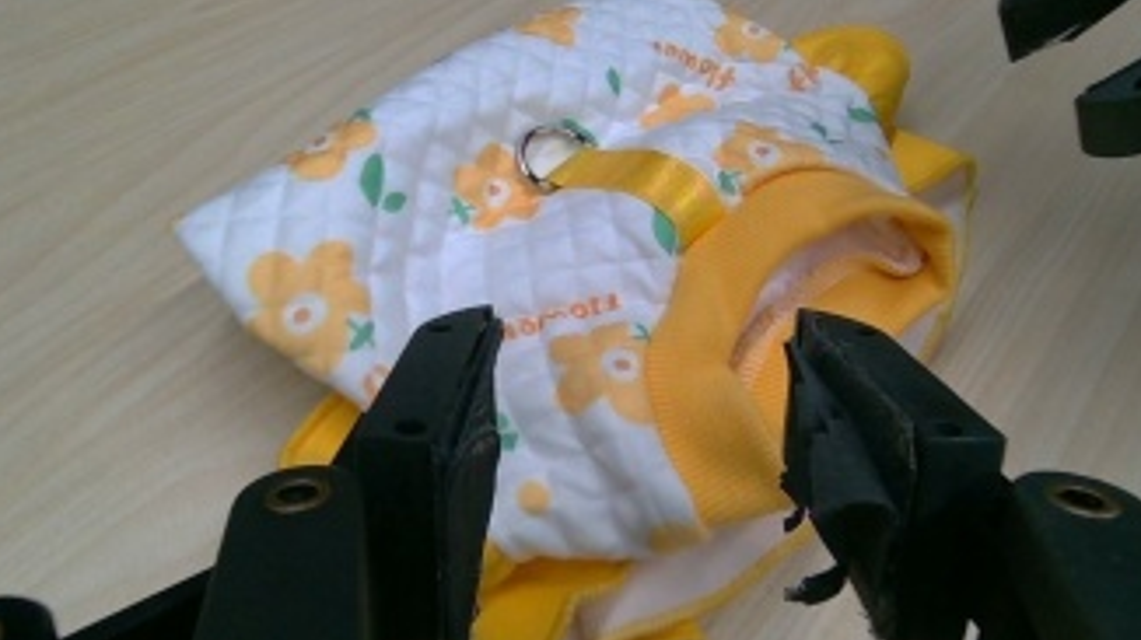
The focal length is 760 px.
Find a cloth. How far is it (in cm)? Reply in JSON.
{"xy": [736, 215], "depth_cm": 19.2}
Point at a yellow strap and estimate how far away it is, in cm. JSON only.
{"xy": [649, 176], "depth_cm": 19.4}
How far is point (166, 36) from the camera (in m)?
0.273
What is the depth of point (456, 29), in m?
0.295
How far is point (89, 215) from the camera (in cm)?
22.0
